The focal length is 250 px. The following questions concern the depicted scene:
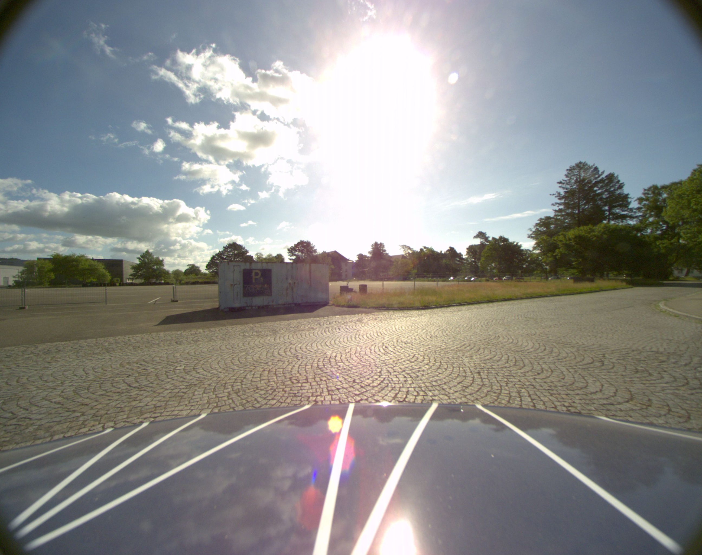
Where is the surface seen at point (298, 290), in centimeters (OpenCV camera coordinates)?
(-314, 59, 1444)

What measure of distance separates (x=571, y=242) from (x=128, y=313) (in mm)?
66910

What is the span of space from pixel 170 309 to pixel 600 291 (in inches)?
1582

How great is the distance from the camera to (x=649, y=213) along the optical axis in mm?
64841

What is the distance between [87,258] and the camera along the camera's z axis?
78.8 meters

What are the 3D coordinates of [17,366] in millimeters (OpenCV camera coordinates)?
(-7089, 1818, 5219)

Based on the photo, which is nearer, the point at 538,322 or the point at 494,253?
the point at 538,322

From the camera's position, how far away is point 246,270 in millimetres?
13010

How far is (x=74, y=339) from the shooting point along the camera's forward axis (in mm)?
7575

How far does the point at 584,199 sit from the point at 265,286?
7818 centimetres

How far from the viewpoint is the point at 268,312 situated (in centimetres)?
1276

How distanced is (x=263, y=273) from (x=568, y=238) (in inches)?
2299

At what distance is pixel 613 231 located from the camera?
141ft

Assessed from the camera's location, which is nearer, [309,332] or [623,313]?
[309,332]

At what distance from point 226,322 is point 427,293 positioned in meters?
14.3

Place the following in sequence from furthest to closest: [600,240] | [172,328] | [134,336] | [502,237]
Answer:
[502,237] → [600,240] → [172,328] → [134,336]

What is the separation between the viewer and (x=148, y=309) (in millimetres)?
14296

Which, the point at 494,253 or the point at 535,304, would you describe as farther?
the point at 494,253

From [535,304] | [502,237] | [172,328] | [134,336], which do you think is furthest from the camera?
[502,237]

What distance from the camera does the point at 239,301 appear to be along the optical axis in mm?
12854

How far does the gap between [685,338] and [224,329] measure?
14250 millimetres

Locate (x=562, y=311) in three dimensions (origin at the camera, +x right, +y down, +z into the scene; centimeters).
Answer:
(1054, 157, 1236)

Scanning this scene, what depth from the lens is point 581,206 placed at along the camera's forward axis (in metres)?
61.1
